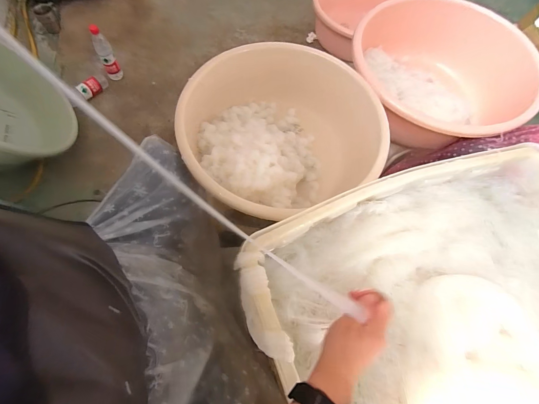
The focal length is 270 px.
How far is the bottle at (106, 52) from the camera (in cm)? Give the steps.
Endpoints: (91, 24), (118, 80)
True size ≈ 24.9 cm
Size in the image = √((118 − 91)² + (80 − 24)²) = 62 px
Depth = focal length × true size / size in the image = 270 × 24.9 / 62 = 108.4 cm
